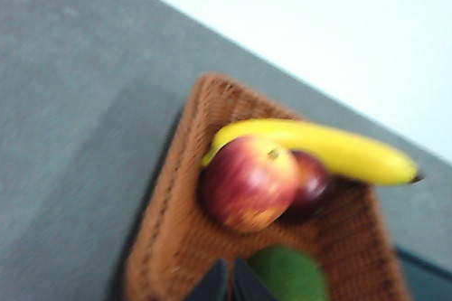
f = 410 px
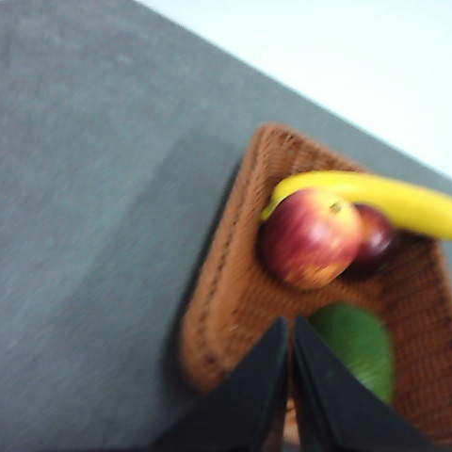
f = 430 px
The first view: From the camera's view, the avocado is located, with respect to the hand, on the right.
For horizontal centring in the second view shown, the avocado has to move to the left.
